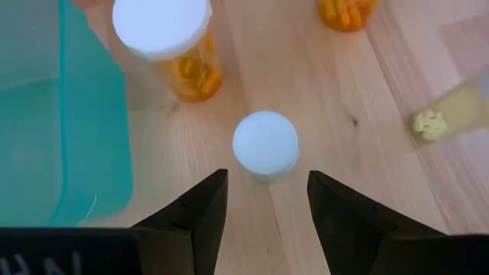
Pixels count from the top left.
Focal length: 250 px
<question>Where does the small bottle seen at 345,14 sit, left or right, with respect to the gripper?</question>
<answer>right</answer>
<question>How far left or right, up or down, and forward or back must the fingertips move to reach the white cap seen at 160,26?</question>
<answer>5.0 centimeters to the left, 6.6 centimeters up, 2.8 centimeters forward</answer>
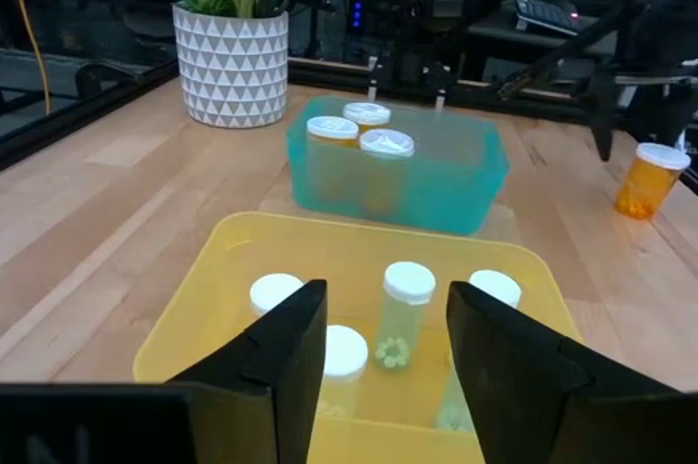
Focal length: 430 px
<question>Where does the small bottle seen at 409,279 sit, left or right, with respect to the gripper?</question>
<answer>right</answer>
